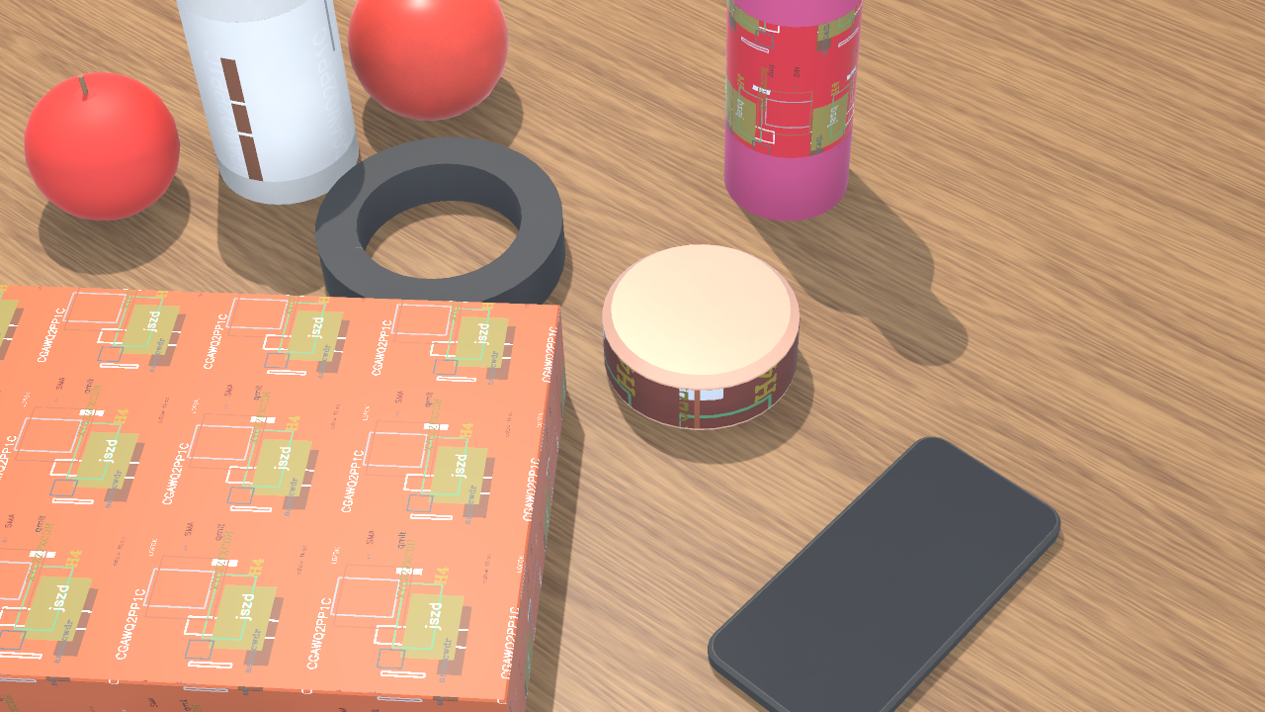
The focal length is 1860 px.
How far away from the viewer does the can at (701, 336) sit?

about 30.9 inches

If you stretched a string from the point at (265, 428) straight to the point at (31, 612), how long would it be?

about 4.5 inches

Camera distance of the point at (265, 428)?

about 28.9 inches

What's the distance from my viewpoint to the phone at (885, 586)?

about 28.8 inches

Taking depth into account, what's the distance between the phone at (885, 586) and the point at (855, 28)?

about 9.8 inches

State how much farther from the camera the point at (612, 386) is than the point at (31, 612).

about 5.2 inches

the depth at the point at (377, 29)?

about 34.9 inches

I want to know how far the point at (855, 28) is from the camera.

about 32.1 inches

